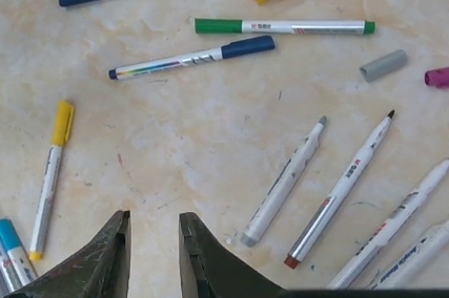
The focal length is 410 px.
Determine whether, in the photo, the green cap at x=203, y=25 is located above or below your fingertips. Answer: Above
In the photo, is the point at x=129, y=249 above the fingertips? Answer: No
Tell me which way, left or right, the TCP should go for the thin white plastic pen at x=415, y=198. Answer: Right
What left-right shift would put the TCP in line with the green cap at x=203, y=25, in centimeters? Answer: Right: 3.5 centimeters
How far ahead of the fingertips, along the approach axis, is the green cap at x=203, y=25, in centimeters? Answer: Approx. 22.8 centimeters
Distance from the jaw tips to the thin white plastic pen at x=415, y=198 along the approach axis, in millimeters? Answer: Approx. 78 millimeters
